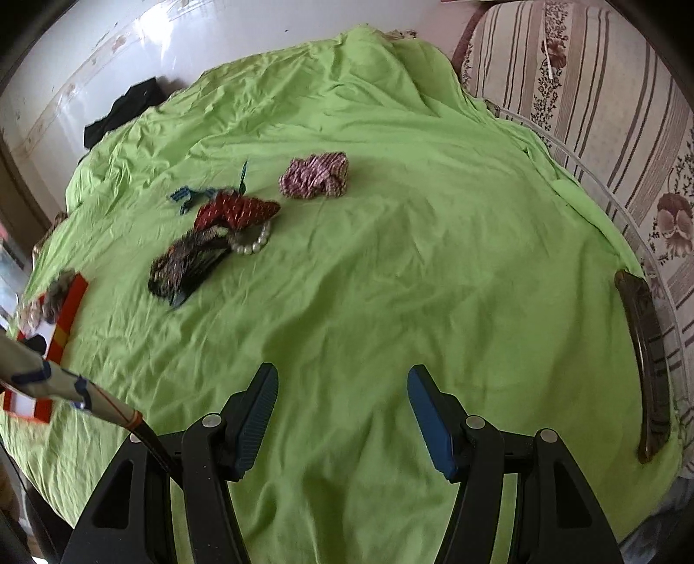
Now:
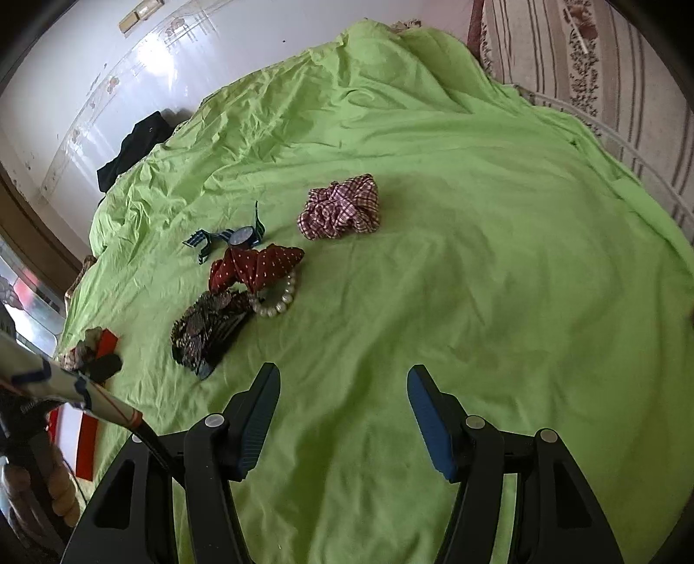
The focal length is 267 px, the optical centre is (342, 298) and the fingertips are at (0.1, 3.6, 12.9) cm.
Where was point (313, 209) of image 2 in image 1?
[293, 172]
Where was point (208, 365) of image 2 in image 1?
[183, 294]
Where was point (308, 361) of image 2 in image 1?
[277, 285]
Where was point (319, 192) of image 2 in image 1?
[299, 161]
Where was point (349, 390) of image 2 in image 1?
[311, 303]
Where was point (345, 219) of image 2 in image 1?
[319, 181]
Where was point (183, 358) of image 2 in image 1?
[161, 285]
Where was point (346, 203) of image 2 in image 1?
[322, 169]
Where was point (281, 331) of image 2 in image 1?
[254, 264]
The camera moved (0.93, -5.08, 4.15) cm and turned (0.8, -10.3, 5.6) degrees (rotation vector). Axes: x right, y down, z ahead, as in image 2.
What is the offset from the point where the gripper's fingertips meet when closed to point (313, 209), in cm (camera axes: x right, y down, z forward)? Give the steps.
Match in image 1: (293, 172)
Lens distortion: too large to triangulate
Depth ≈ 24.9 cm
Right of the camera ≈ -2.9 cm
Down from the camera ≈ -8.7 cm
From the fingertips = (right, down, depth) − fingertips = (-2.9, -8.7, 24.9) − (0.1, 3.6, 12.9) = (-3.0, -12.3, 12.0) cm
Would the fingertips close on that exact spot? no
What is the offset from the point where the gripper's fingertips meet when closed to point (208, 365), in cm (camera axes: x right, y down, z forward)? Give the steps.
Match in image 1: (183, 294)
Lens distortion: too large to triangulate
Depth ≈ 21.9 cm
Right of the camera ≈ -12.4 cm
Down from the camera ≈ 6.2 cm
From the fingertips = (right, down, depth) − fingertips = (-12.4, 6.2, 21.9) − (0.1, 3.6, 12.9) = (-12.5, 2.6, 9.0) cm
Would the fingertips close on that exact spot? no
